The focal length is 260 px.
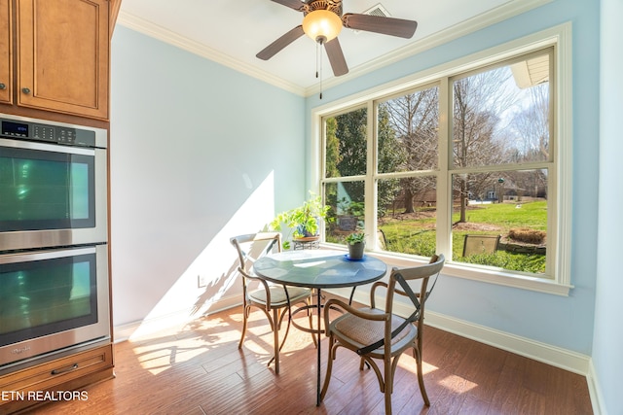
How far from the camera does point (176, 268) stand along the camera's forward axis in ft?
8.60

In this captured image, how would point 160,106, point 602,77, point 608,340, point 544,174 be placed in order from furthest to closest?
point 160,106 → point 544,174 → point 602,77 → point 608,340

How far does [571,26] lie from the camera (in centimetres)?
191

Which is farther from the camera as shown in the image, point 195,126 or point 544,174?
point 195,126

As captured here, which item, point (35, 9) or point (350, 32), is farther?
point (350, 32)

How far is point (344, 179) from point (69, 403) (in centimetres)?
315

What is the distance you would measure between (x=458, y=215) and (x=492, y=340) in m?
1.12

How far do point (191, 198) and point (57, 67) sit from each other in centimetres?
139

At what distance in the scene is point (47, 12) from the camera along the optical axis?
153 centimetres

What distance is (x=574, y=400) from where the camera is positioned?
1.63 metres

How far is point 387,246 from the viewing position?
3113 millimetres

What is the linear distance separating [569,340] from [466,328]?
26.8 inches

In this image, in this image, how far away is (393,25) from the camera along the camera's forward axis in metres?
1.72

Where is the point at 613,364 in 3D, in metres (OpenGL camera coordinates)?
(1.51, -0.79, -1.31)

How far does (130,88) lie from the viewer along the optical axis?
7.62ft

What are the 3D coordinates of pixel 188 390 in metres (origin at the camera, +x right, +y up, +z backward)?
(-0.81, -1.21, -1.73)

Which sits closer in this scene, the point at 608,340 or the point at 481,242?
the point at 608,340

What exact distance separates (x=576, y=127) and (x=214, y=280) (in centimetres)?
345

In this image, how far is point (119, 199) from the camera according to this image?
2.27m

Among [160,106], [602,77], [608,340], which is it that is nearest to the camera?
[608,340]

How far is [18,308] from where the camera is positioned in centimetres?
147

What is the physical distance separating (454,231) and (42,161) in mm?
3207

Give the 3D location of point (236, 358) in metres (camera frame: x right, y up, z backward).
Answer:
(-0.60, -1.20, -2.08)
